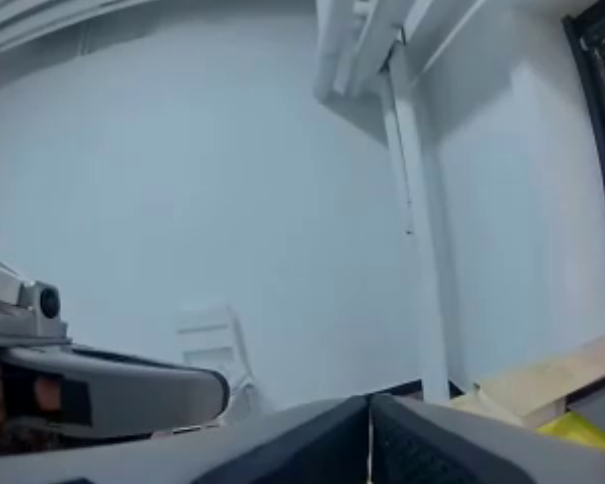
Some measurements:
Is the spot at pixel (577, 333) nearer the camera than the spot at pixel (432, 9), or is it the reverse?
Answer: spot at pixel (577, 333)
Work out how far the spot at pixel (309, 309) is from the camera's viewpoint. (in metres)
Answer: 1.78
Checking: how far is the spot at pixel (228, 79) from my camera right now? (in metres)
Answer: 1.81
